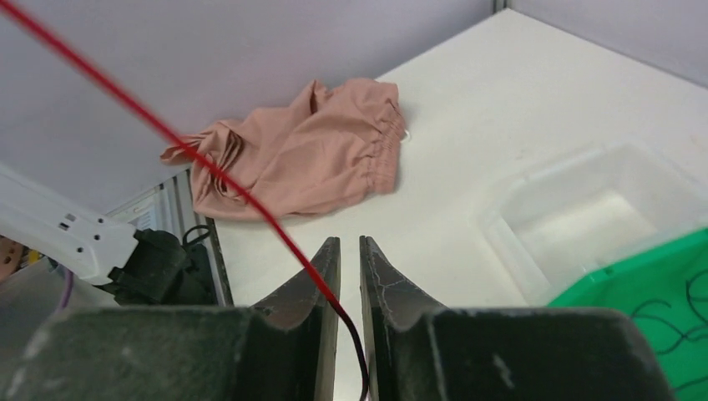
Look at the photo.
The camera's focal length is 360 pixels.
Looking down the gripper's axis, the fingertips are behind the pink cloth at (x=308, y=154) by 326 mm.
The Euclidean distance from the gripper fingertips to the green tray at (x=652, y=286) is 346 mm.
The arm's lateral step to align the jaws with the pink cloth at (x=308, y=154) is 66 mm to the left.
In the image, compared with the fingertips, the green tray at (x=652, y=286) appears lower.
